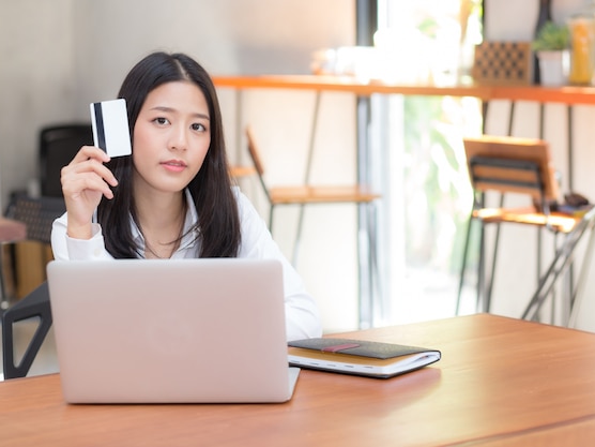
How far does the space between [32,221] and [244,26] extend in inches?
140

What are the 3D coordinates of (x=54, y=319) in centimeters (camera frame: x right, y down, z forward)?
(-35, 14, 237)

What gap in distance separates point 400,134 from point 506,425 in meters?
6.02

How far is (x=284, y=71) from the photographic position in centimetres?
878

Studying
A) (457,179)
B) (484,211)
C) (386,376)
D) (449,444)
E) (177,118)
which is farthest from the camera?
(457,179)

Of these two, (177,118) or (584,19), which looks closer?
(177,118)

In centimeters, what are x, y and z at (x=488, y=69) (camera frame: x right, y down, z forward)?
(80, -65, 697)

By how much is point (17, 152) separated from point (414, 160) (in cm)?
328

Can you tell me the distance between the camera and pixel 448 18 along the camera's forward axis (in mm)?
7737

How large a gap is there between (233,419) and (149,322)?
19 cm

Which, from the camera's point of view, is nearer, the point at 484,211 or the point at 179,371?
the point at 179,371

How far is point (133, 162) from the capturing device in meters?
3.20

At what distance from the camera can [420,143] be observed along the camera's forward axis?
804 cm

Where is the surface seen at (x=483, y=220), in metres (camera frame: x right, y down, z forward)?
(0.68, -0.01, 6.06)

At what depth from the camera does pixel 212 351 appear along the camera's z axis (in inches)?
92.0

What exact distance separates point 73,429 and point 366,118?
6.17m

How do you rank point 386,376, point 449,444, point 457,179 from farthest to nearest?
point 457,179
point 386,376
point 449,444

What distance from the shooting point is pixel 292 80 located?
758cm

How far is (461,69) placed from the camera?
725 cm

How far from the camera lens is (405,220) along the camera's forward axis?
822 cm

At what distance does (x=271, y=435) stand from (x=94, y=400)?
0.34 metres

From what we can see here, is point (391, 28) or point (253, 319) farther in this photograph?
point (391, 28)

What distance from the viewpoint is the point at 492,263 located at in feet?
23.1
